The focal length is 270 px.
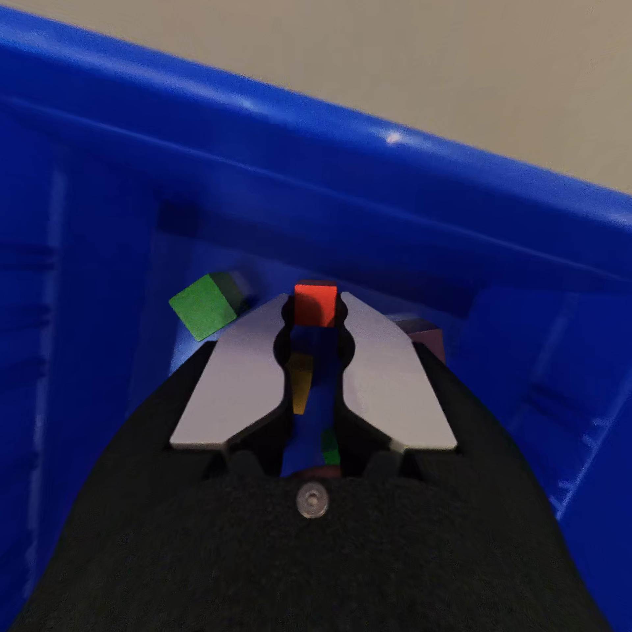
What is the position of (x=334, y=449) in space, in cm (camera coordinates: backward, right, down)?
(-15.0, 1.1, 7.6)

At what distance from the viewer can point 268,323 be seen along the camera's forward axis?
0.336 ft

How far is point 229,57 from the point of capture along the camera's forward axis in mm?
132

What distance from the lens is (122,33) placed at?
0.428 ft

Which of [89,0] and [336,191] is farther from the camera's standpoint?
[89,0]

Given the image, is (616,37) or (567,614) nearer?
(567,614)

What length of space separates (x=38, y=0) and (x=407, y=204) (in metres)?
0.210

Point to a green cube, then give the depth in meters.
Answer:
(205,306), 0.128 meters

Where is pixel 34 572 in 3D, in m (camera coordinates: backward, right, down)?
(-0.133, -0.141, 0.128)

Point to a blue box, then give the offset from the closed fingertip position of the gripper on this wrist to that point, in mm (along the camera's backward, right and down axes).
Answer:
(307, 164), offset (84, -1, -24)

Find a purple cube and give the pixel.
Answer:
(427,336)

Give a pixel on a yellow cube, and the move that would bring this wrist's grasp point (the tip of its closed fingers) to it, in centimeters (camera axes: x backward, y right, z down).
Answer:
[301,383], offset (0.8, -0.7, 4.4)

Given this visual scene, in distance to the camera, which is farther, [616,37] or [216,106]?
[616,37]

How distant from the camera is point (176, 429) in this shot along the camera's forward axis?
0.065 meters

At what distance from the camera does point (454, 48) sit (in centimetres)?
12.8

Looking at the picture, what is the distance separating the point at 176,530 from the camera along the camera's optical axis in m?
0.045

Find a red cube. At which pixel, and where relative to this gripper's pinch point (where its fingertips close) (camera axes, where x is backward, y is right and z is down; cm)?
(315,304), offset (1.3, 0.0, 0.4)

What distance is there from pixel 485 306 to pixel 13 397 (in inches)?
8.27

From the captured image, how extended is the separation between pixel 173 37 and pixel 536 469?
0.249m

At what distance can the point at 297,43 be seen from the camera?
0.426 feet

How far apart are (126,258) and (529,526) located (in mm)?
170

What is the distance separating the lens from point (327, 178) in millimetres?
63
